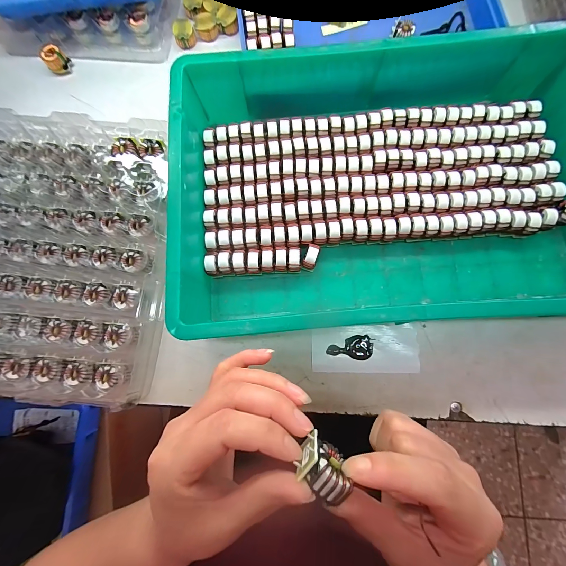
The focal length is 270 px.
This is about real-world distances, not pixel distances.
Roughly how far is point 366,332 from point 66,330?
320 mm

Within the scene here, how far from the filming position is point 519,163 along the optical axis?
30.2 centimetres

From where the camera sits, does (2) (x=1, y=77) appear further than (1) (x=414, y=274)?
Yes

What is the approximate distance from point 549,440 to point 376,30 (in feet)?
4.242

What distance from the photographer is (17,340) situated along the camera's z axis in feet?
0.913

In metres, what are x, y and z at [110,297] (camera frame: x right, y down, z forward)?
(-0.181, 0.016, 0.285)

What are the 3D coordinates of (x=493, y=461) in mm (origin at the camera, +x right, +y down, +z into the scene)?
(711, 603, 912)

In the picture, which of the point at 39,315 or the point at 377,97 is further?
the point at 377,97

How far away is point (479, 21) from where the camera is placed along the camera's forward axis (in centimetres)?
36.1

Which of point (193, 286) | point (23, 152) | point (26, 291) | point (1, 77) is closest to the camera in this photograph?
point (193, 286)

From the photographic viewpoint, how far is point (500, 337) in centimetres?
29.3

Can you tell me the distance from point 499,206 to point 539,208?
4.2cm

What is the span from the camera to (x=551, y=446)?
0.914m

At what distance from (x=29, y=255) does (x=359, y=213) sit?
0.368 meters

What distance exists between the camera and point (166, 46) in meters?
0.380

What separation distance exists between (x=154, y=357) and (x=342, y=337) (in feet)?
0.689

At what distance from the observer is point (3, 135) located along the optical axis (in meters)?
0.320

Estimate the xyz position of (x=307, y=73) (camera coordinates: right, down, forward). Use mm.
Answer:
(27, -239, 308)

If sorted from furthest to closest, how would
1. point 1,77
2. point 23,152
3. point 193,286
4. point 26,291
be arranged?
point 1,77 → point 23,152 → point 26,291 → point 193,286

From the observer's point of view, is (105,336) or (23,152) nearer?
(105,336)

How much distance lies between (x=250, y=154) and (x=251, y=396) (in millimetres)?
274

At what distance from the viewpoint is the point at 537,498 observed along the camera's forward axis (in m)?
0.890

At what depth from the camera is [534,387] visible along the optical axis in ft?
0.931
